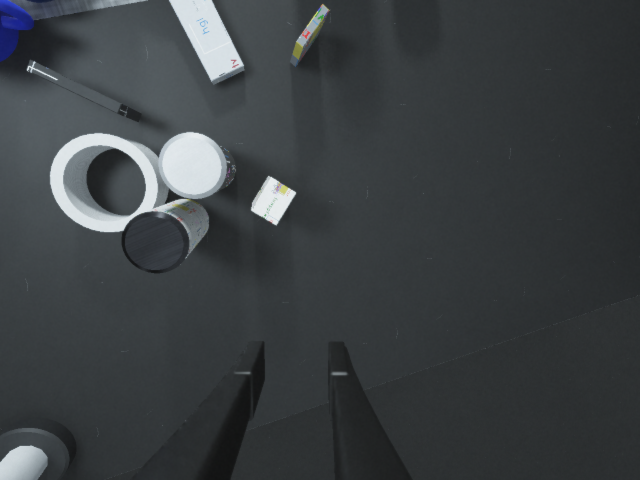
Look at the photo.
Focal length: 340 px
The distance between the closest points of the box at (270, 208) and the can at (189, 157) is 0.033 metres.
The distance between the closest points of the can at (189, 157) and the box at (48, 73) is 0.065 metres.
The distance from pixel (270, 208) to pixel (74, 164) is 0.208 metres.
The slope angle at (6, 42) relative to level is 87 deg.
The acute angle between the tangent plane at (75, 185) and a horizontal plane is 90 deg.
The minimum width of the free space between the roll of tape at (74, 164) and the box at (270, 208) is 0.097 metres.
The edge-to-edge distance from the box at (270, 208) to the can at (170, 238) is 0.054 metres.
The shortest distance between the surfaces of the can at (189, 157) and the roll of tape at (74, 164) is 0.025 metres.
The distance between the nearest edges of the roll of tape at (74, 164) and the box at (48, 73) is 0.021 metres.
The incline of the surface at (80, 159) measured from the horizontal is 90 deg.
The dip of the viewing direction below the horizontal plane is 75 deg.
